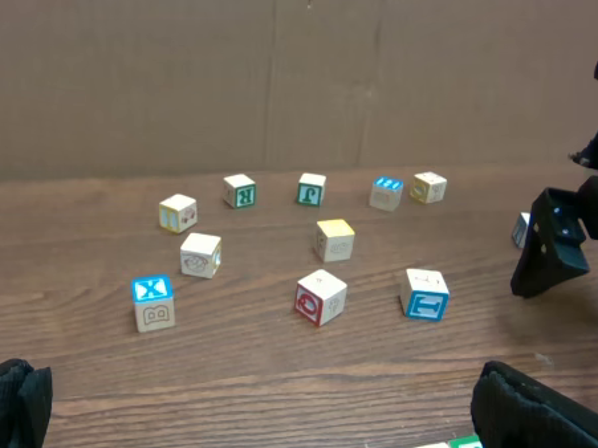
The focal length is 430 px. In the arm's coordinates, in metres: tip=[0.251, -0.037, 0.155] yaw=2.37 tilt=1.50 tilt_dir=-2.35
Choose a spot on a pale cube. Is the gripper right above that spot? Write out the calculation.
Pale cube: pixel (200, 247)
Where the gripper would land: below the picture
Offset right in the picture ≈ -0.034 m
Offset up in the picture ≈ 0.268 m
Picture right, in the arm's axes = (cos(yaw), sin(yaw)) = (cos(2.37), sin(2.37)) = (-0.717, 0.697)
Picture up, in the arm's axes = (-sin(yaw), cos(yaw)) = (-0.697, -0.717)
Move = offset right * picture right + offset up * picture up = -0.034 * (-0.717, 0.697) + 0.268 * (-0.697, -0.717) = (-0.162, -0.216) m
Goal = tip + move = (0.251, -0.037) + (-0.162, -0.216) = (0.089, -0.253) m
Distance to move = sqrt((-0.162)^2 + (-0.216)^2) = 0.270 m
Lined up (within 0.02 m)? 0.270 >= 0.02, so no
